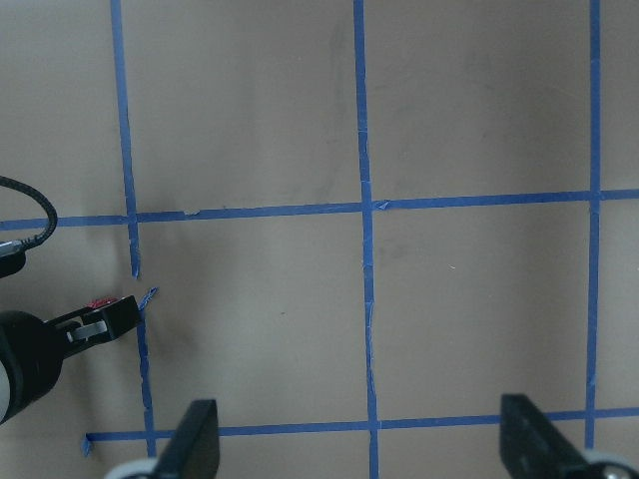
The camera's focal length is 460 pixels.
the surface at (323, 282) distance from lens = 489 millimetres
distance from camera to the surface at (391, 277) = 488 millimetres
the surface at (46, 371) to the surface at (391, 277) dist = 320 millimetres
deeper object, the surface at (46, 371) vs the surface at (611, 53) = The surface at (611, 53)
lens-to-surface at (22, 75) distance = 465 millimetres
